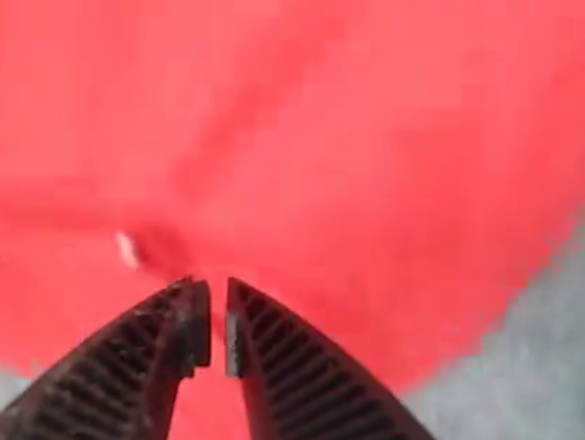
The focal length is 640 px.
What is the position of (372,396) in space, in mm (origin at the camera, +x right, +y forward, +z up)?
(12, 99, -27)

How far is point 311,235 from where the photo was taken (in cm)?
18.4

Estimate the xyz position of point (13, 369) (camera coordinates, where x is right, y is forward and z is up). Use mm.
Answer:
(-81, 183, -44)

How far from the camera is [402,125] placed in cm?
17.8

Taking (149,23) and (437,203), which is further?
(437,203)

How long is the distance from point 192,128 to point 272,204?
0.100 feet

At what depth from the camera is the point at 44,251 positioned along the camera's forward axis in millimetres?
175

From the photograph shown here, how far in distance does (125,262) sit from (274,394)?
0.301ft

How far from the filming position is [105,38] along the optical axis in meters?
0.162

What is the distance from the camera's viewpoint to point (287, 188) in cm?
17.9

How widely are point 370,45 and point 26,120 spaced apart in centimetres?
9.3

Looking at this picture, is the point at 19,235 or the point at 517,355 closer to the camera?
the point at 19,235

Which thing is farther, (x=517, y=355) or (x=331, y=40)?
(x=517, y=355)

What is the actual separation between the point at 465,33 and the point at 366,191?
0.161ft

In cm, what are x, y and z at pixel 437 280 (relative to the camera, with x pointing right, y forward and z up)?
(4.2, 19.2, -1.8)

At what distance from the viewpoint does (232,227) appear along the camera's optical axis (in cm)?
18.0

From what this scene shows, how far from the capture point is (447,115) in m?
0.179

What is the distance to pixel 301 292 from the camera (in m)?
0.188

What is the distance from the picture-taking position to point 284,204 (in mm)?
180
